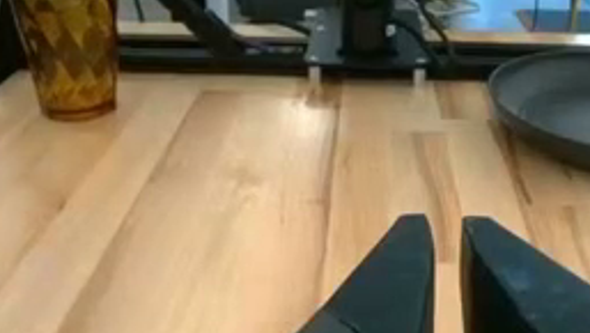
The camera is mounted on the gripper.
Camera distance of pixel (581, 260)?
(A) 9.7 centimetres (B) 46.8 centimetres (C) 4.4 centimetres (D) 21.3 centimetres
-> (B) 46.8 centimetres
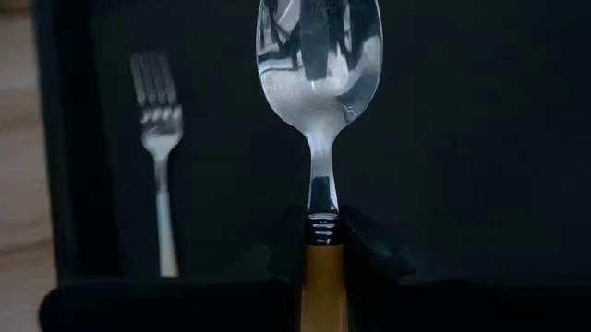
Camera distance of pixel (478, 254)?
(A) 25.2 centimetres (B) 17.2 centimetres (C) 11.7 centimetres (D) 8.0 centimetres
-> (B) 17.2 centimetres
